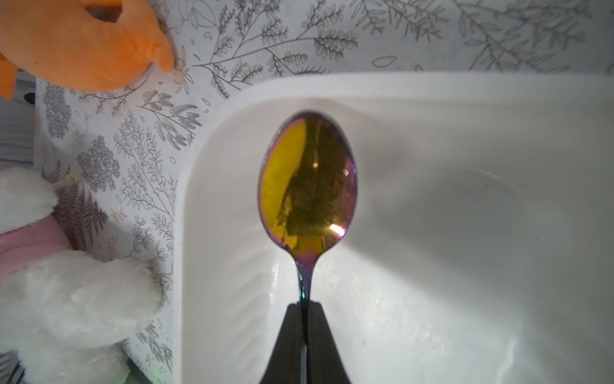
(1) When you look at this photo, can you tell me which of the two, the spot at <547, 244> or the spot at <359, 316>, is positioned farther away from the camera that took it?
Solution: The spot at <359, 316>
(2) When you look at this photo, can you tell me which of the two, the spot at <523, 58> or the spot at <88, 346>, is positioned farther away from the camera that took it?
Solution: The spot at <88, 346>
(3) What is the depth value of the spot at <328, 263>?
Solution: 5.2 inches
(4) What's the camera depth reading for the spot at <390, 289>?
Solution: 4.7 inches
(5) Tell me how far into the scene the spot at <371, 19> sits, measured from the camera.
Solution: 4.3 inches
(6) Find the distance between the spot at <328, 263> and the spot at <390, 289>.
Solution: 1.4 inches
